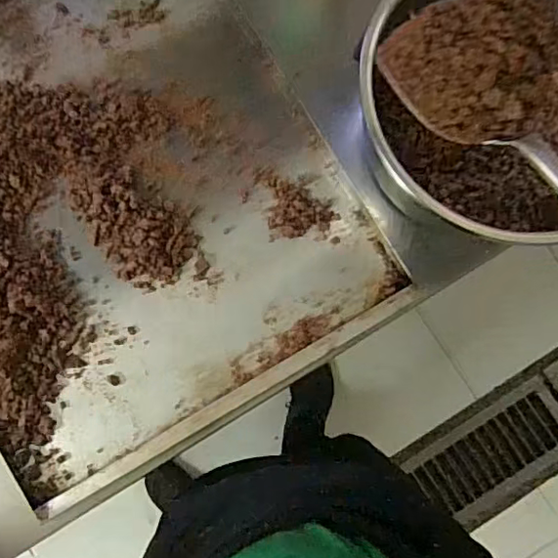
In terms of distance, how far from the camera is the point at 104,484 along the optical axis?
611mm

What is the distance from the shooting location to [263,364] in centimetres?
68.8

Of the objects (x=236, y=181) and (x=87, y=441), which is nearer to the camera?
(x=87, y=441)

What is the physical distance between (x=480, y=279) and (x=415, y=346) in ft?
0.911

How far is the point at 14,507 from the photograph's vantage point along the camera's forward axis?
23.22 inches

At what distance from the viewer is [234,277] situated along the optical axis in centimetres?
70.8

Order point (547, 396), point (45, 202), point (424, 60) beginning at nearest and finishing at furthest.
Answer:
point (424, 60), point (45, 202), point (547, 396)

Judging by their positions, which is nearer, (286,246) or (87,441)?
(87,441)

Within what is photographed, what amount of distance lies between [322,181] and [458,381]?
1023 millimetres

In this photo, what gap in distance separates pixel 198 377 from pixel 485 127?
0.386m

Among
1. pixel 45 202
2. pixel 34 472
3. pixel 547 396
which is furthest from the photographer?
pixel 547 396

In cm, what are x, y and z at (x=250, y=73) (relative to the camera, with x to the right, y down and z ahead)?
(-4.2, -25.8, 76.9)

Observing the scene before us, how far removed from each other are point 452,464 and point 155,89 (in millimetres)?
1319

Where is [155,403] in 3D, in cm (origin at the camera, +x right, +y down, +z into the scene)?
(-14.7, 14.7, 65.7)

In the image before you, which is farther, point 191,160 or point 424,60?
point 191,160

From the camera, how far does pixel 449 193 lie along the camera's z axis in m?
0.685

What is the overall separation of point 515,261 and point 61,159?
1.335 meters

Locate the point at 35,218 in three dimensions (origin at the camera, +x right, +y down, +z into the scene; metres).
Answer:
(-0.299, -0.074, 0.681)

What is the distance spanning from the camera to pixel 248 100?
761 millimetres

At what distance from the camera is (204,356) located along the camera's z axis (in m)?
0.680

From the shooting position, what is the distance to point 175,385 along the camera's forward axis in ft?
2.187

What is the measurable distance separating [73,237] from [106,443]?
253 mm

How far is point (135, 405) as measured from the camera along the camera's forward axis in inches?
25.75
